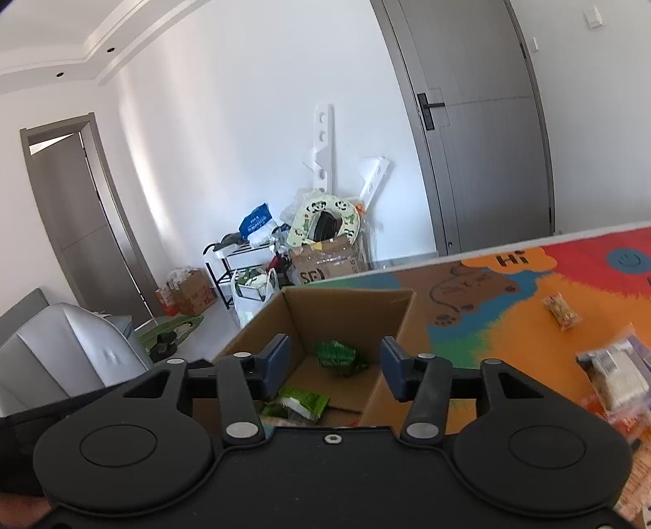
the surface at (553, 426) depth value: 0.05 m
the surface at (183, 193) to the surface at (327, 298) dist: 2.27 m
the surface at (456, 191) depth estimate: 1.73 m
